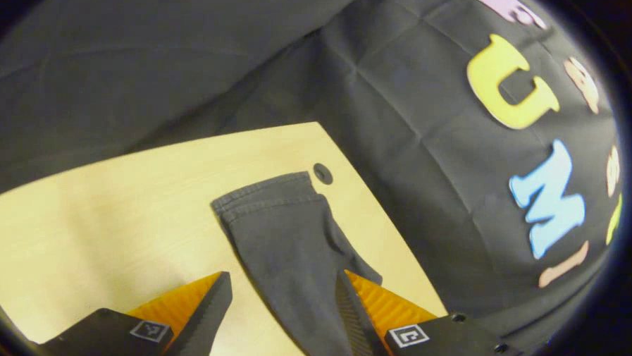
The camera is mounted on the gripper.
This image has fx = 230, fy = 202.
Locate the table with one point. (113, 219)
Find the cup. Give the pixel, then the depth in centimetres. I don't see the cup anywhere in the frame.
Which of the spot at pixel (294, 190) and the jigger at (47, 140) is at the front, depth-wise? This photo doesn't show any jigger.
